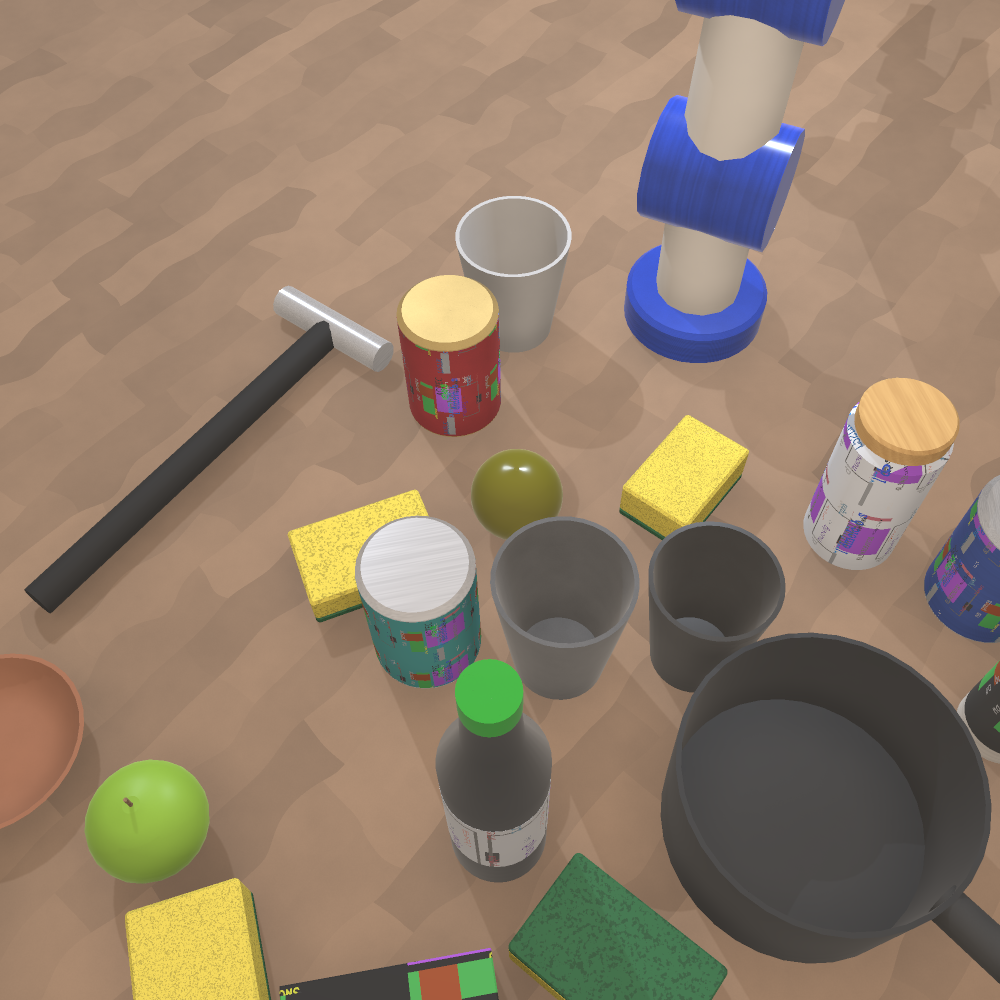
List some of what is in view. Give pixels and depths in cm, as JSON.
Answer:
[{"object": "hammer", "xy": [213, 439], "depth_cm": 78.3}, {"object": "ball", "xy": [515, 491], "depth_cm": 70.5}]

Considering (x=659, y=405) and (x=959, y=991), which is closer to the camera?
(x=959, y=991)

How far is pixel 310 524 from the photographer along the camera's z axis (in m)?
0.734

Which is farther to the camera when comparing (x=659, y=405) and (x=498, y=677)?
(x=659, y=405)

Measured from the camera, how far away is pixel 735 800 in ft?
2.120

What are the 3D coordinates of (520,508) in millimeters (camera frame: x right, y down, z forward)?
(14, 6, 707)

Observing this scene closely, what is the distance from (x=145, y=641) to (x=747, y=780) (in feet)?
1.376

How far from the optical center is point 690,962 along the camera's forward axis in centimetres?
57.0

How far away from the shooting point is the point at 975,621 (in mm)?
684

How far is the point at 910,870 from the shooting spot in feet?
2.038

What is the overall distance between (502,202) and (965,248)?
16.76 inches

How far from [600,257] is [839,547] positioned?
352 mm

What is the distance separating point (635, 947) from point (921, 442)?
0.341 metres

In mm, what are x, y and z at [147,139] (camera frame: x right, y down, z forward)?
(-350, -357, 1014)

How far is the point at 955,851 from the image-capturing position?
0.576 m

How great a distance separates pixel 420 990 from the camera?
0.534 meters

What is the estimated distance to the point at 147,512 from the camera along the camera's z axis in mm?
755

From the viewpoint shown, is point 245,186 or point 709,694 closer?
point 709,694
